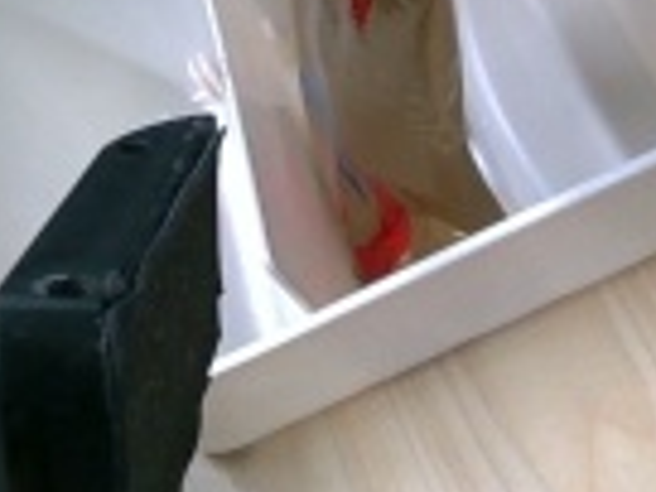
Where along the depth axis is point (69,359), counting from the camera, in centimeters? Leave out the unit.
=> 7.2
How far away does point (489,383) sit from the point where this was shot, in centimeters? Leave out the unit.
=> 26.2
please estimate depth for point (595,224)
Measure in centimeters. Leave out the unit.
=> 22.6
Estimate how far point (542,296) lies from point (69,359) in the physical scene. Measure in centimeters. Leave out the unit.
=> 19.3
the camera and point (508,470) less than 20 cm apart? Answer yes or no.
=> no
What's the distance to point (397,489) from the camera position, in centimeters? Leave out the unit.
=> 26.0
